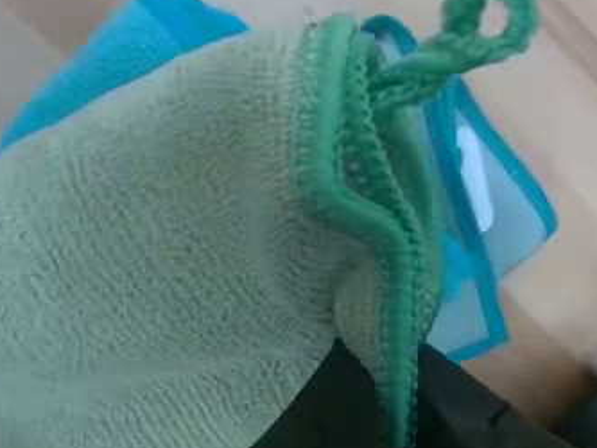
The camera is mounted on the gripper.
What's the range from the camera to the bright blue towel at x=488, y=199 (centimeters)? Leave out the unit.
19.7
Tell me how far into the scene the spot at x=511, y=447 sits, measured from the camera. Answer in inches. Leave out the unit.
2.4
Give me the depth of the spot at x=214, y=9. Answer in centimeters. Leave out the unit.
17.9
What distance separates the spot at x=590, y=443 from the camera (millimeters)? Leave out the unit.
194
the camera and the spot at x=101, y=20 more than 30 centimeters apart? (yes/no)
no
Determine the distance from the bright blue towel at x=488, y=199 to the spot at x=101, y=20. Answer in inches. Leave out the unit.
5.4
